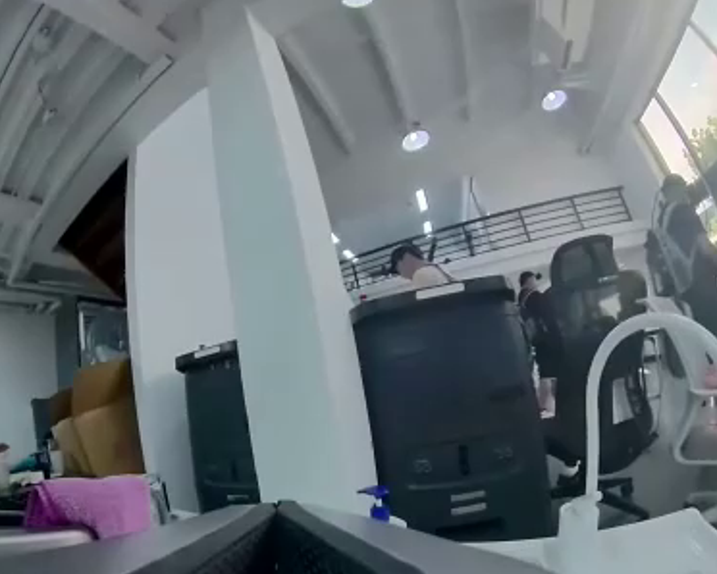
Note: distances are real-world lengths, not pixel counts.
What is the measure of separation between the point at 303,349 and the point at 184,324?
107.6 centimetres

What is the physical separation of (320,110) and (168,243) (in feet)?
15.175

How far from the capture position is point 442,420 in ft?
2.447

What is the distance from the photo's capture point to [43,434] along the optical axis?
1.632 meters

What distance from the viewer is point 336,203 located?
5.930 meters

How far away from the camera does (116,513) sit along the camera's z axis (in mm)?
84

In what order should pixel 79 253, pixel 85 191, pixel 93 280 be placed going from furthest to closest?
pixel 93 280 > pixel 79 253 > pixel 85 191

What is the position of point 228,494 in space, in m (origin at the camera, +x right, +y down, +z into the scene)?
(-0.457, 0.768, 0.830)

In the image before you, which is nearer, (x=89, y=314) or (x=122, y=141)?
(x=122, y=141)

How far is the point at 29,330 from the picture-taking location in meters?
2.007

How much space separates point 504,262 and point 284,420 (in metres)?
5.740

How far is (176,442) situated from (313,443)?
3.091ft

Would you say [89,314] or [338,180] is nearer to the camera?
[89,314]

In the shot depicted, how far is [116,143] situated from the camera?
133.2 cm

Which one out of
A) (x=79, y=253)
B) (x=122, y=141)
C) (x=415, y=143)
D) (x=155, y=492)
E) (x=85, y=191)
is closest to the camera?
(x=155, y=492)

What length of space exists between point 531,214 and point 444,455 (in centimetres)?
612.6

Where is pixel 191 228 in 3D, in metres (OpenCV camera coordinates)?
(-0.978, -0.403, 1.613)

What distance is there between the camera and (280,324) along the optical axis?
0.588 metres

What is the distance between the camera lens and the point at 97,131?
122.9 centimetres

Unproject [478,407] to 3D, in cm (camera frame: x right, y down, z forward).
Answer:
(33.9, 30.6, 75.5)

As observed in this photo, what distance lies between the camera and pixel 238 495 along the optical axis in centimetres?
82.3

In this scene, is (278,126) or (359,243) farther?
(359,243)

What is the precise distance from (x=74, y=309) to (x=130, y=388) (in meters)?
1.005
